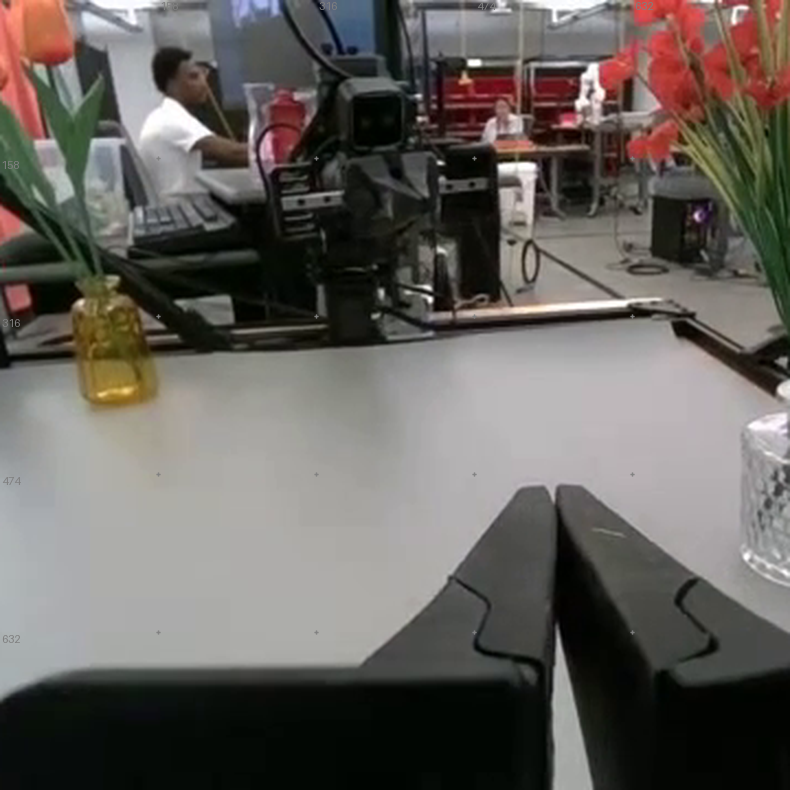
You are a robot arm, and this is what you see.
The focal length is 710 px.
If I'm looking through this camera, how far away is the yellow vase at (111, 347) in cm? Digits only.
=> 64.8
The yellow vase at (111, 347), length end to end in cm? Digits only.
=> 11.7
